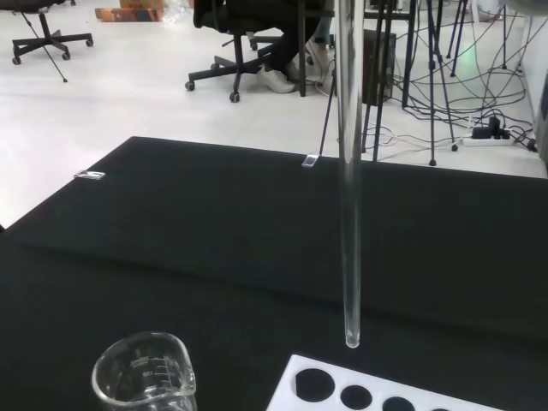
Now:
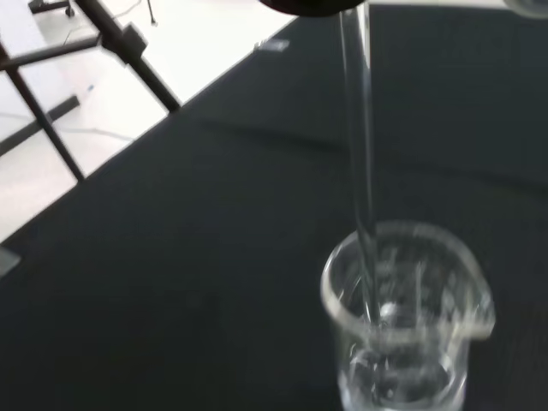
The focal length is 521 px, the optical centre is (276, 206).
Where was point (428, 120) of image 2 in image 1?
[207, 240]
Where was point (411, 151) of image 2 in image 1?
[191, 266]
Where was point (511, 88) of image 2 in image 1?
[266, 214]
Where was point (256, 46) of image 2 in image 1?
[76, 176]
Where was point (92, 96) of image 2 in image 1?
out of view
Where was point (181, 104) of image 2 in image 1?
[6, 227]
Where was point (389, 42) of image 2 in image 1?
[185, 174]
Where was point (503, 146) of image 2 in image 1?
[255, 260]
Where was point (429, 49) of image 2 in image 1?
[214, 181]
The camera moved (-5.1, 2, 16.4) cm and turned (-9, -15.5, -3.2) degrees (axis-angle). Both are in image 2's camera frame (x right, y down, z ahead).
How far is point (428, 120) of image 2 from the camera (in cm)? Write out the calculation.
Same point in image 1: (207, 240)
Lens distortion: small
Without the rotation = (207, 240) rotated by (9, 15.5, 3.2) degrees = (350, 158)
Disparity in x = 350 - 428 = -78 px
Pixels from centre = 350 - 276 = 74 px
Depth = (focal length * move right - pixels from centre * move ahead) / disparity = (521 * (-5.1) - 74 * 16.4) / (-78) = (-2657.1 - 1213.6) / (-78) = -3870.7 / (-78) = 49.6 cm
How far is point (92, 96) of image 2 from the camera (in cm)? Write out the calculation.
Same point in image 1: out of view, so can't triangulate
Depth ~ 238.2 cm
